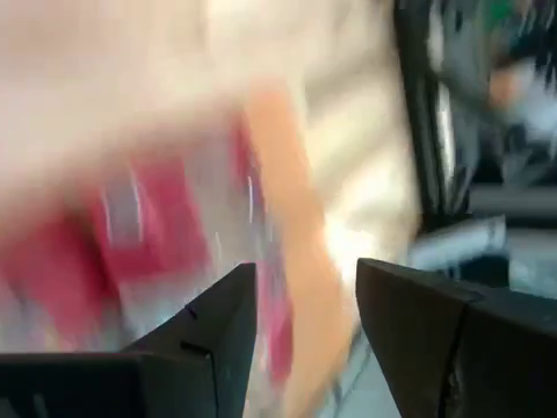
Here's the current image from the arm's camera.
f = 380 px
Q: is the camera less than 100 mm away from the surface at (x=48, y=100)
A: no
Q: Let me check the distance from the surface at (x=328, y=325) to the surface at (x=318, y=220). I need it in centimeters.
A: It comes to 11.4 cm.
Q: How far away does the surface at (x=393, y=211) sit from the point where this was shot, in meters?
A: That's 0.539 m.
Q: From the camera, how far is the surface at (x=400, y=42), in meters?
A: That's 0.486 m.
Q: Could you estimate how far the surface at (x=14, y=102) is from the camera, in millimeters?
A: Somewhere near 167 mm.
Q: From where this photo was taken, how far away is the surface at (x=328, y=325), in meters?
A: About 0.397 m from the camera.
